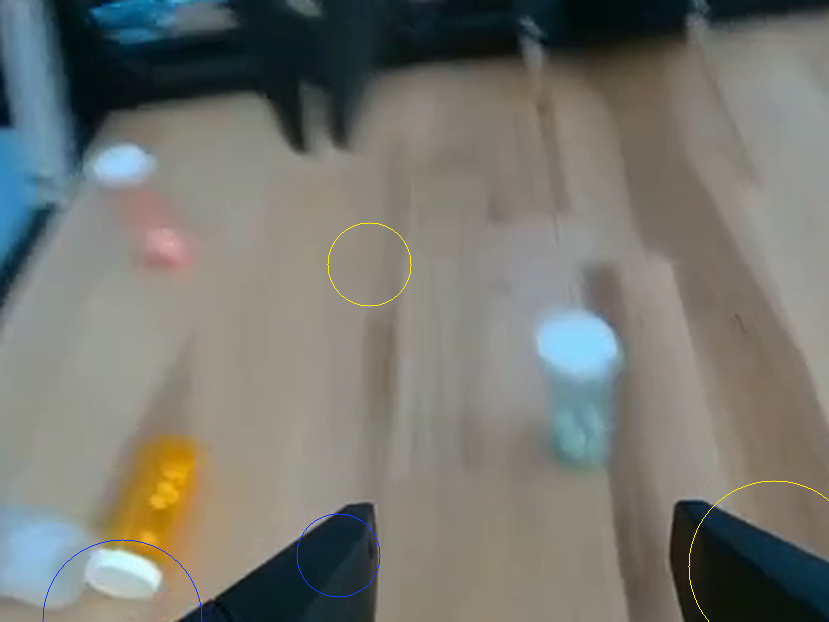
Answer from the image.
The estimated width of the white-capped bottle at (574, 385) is 22 mm.
